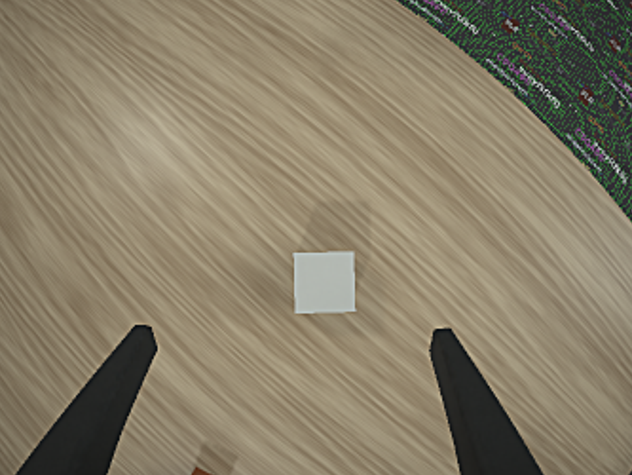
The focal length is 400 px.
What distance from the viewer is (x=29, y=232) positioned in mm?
259

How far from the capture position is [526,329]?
0.851 feet

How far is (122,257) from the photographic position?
0.259 m

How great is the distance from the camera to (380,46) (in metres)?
0.278

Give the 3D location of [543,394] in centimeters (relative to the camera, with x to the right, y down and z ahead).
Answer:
(17.1, 11.7, 25.5)

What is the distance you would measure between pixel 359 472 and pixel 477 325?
0.429 ft

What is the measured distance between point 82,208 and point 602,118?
1.453 m

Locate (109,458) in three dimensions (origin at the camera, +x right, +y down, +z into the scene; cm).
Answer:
(-4.9, 5.2, 7.7)

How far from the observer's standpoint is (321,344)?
256 millimetres

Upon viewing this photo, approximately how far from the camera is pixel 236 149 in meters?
0.268

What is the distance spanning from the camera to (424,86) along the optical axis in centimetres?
27.6

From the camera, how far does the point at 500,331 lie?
259 millimetres

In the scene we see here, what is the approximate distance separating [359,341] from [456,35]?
1164 mm

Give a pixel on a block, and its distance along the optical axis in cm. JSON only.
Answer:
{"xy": [323, 282], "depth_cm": 22.6}

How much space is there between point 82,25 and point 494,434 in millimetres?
388
